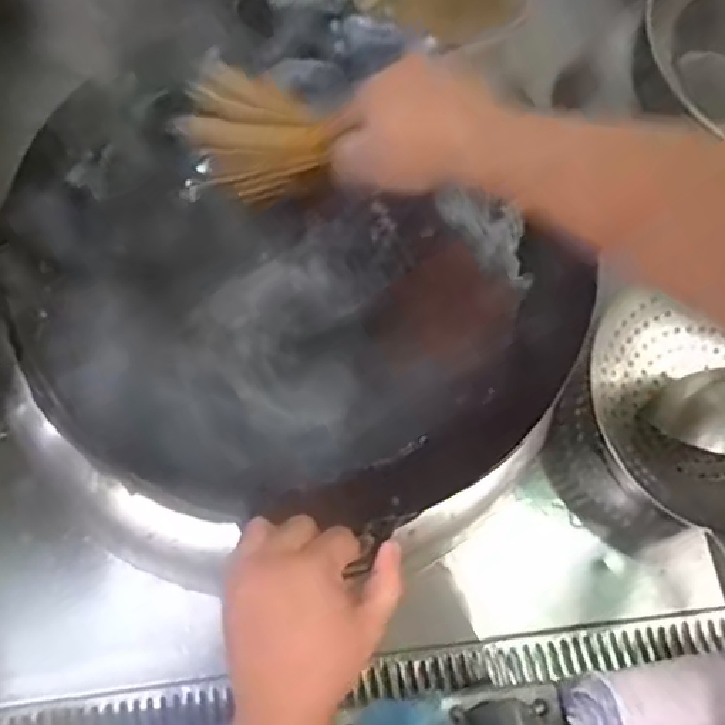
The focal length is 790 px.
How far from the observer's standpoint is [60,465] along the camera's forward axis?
63.9 centimetres

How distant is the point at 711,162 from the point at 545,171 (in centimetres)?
9.6

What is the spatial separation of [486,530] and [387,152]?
512mm

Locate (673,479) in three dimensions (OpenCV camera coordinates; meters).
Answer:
(0.285, 0.109, 0.745)

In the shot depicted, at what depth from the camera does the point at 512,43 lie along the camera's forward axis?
92.1cm

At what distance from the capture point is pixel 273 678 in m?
0.41

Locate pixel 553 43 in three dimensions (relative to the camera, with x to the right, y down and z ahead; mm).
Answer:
(206, -345, 915)

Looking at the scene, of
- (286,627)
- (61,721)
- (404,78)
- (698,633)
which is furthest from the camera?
(698,633)

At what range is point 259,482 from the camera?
0.56 metres

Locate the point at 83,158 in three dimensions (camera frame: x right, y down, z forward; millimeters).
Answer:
(-228, -165, 643)

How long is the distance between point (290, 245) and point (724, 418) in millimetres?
409

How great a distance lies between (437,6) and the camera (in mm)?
888

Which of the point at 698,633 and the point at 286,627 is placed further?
the point at 698,633

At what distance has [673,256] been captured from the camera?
39.7cm

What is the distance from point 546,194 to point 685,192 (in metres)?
0.09

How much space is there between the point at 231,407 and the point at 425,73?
26.6 cm

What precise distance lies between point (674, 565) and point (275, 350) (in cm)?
43.4

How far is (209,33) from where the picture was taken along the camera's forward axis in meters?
0.72

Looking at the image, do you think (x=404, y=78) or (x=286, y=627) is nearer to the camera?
(x=286, y=627)

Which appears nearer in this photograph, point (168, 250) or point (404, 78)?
point (404, 78)

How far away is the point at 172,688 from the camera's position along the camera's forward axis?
0.64 meters

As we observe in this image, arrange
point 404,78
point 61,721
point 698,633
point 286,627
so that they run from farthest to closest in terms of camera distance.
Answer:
1. point 698,633
2. point 61,721
3. point 404,78
4. point 286,627

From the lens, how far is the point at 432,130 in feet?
1.69
